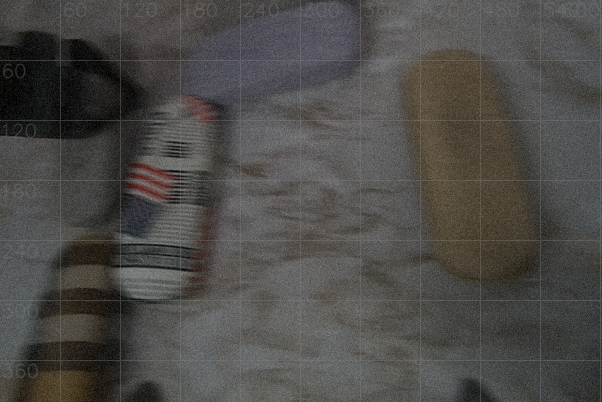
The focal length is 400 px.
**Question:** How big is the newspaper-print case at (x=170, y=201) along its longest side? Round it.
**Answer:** 16cm.

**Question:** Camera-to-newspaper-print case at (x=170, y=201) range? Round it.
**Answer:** 30cm.

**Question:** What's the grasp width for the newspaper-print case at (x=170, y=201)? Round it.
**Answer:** 7cm.

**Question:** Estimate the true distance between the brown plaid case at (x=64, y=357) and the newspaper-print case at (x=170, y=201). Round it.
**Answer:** 11cm.

